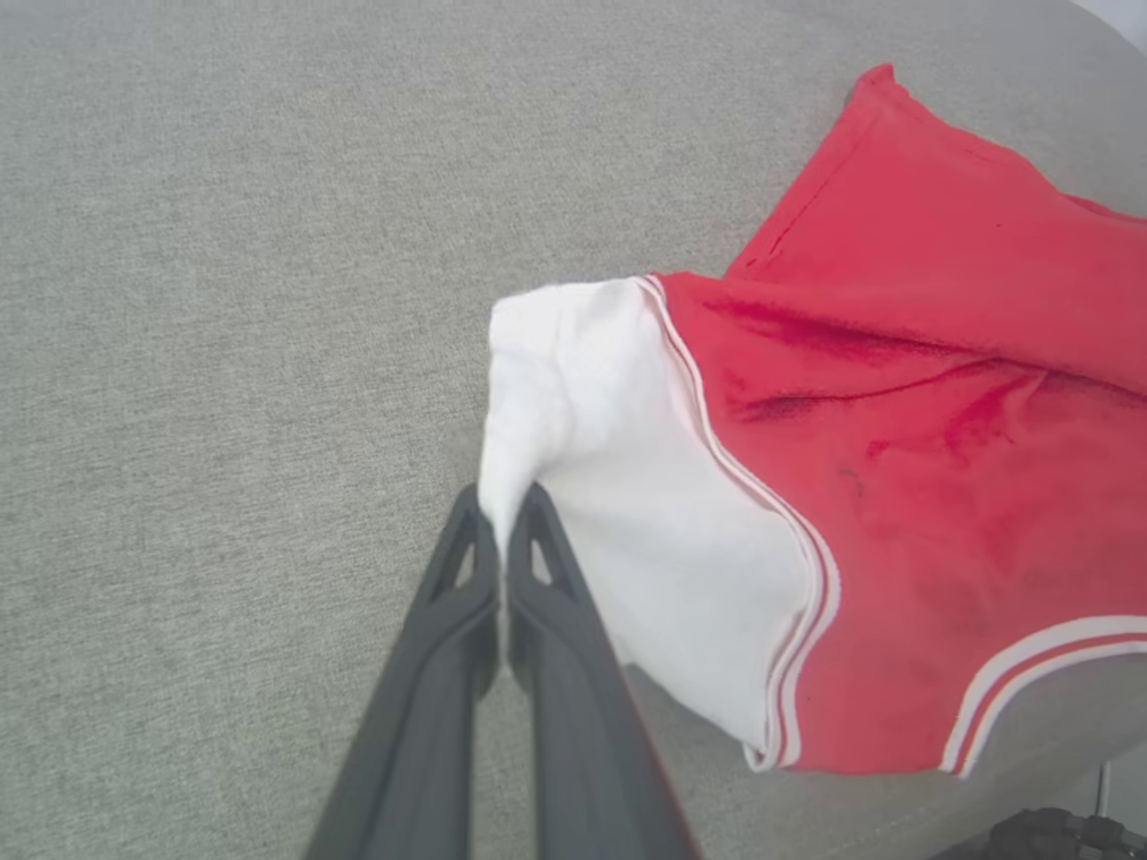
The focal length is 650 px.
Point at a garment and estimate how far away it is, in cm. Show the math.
Location: (907, 450)
Edges: (778, 209), (1063, 666)
Apparent size = sqrt((1063 - 778)^2 + (666 - 209)^2) = 539 px
Real size: about 21.8 cm
Distance from the camera = focal length * real size / apparent size = 650 * 21.8 / 539 = 26.3 cm
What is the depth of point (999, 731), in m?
0.234
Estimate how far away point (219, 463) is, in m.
0.215
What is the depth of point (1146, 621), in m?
0.245
